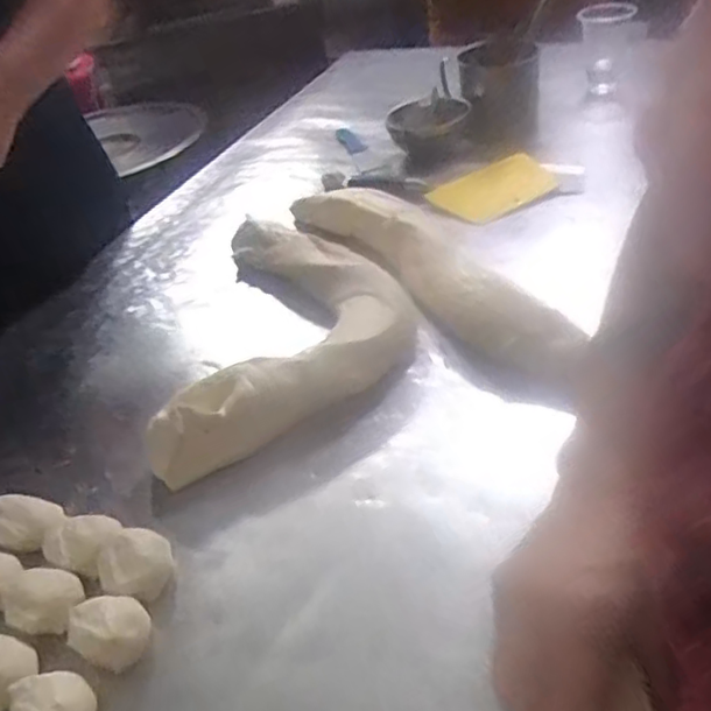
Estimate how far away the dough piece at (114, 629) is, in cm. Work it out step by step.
Endpoints: (67, 634), (151, 634)
Actual size ≈ 5.8 cm
Size in pixels = 151 − 67 = 84 px
Focal length ≈ 750 px
Depth = focal length × actual size ÷ size in pixels = 750 × 5.8 ÷ 84 = 51.8 cm
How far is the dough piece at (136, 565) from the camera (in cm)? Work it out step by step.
Endpoints: (97, 565), (175, 565)
Actual size ≈ 5.8 cm
Size in pixels = 175 − 97 = 78 px
Depth = focal length × actual size ÷ size in pixels = 750 × 5.8 ÷ 78 = 55.8 cm
